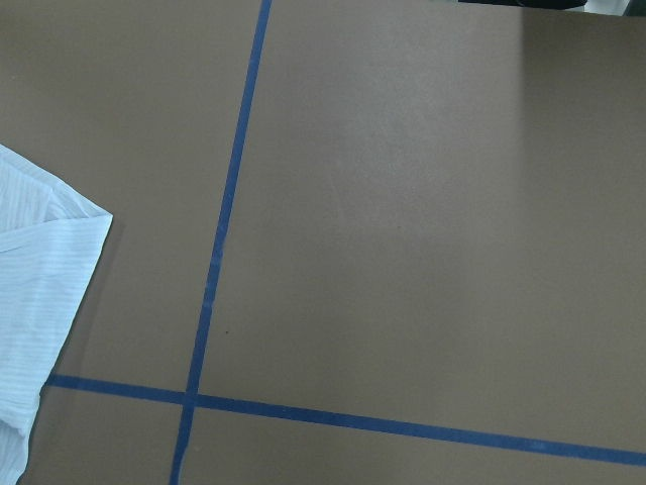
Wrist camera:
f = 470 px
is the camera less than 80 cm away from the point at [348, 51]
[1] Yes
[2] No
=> 1
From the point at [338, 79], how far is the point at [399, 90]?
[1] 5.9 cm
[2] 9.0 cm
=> 1
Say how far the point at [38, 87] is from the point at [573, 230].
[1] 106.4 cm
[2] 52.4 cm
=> 2
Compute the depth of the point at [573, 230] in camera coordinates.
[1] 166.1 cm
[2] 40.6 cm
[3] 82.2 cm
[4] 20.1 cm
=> 2
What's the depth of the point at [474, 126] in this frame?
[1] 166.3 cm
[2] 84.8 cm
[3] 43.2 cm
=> 3
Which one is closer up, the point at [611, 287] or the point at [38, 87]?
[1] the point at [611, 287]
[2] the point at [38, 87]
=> 1
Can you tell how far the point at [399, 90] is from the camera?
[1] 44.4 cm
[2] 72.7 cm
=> 1
